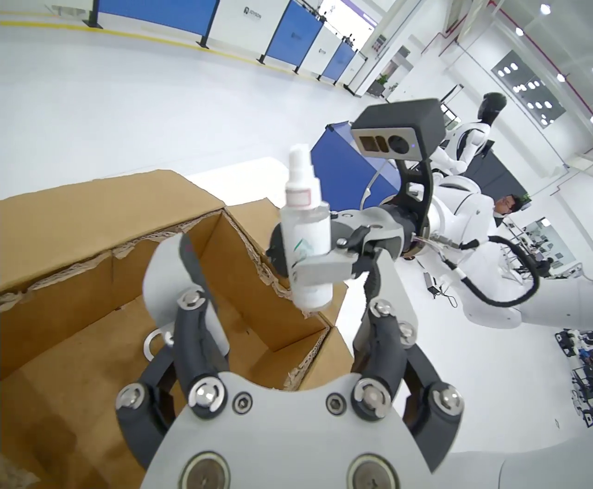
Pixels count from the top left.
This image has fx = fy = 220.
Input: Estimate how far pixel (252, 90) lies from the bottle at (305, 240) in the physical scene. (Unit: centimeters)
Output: Around 363.5 cm, point to point.
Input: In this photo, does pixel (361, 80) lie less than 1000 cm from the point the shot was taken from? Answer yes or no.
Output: Yes
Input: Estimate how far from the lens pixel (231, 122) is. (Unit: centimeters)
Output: Estimated at 220.6 cm.
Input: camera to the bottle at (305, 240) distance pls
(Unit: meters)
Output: It's about 0.168 m away.
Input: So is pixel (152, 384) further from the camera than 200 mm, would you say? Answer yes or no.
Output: No
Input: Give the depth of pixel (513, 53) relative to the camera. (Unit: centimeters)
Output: 437.9 cm.
